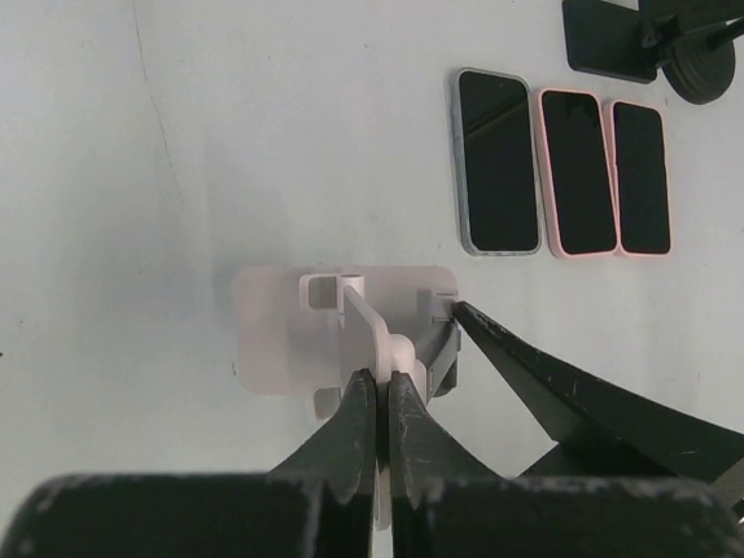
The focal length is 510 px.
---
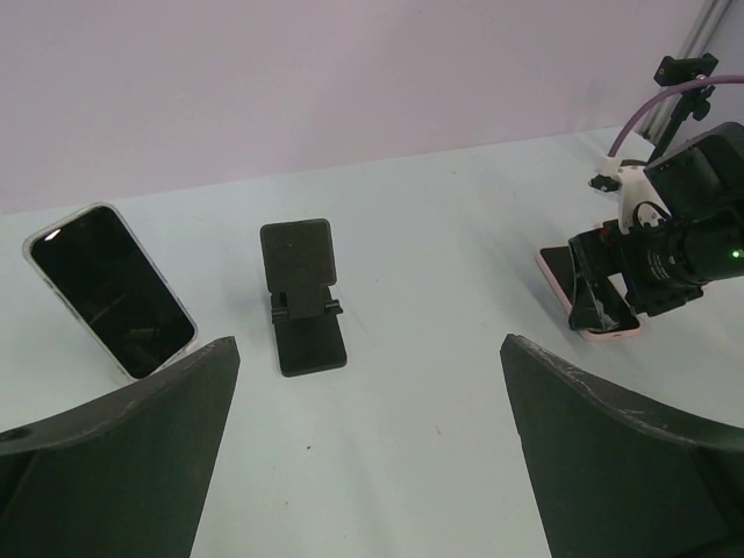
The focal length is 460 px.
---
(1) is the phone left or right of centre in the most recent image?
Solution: Left
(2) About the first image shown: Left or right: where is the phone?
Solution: Right
